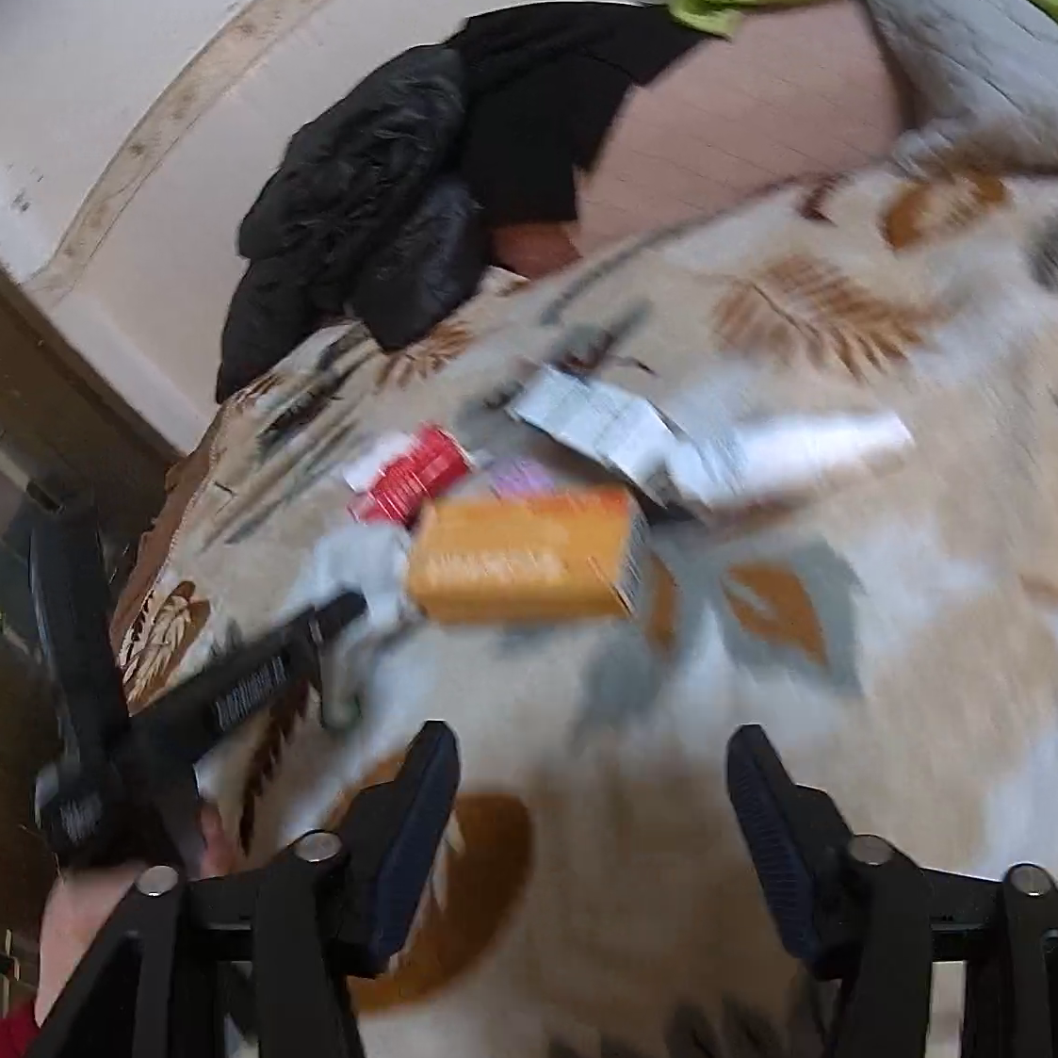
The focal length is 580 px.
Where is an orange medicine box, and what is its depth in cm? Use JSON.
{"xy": [551, 556], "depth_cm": 21.9}
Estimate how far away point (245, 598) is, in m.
0.346
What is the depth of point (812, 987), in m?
0.118
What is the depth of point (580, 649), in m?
0.227
